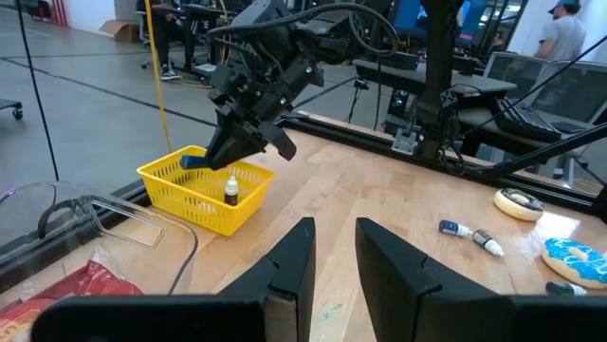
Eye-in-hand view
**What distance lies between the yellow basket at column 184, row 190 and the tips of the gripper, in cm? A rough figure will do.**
31

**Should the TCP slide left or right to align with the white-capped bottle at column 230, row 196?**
left

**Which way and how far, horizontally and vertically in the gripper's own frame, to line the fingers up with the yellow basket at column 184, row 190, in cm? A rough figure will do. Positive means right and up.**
-16, -9

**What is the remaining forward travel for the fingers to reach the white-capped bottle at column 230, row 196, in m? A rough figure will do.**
0.29

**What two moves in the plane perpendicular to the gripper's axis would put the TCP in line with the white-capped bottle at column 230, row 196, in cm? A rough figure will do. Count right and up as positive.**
-12, -12

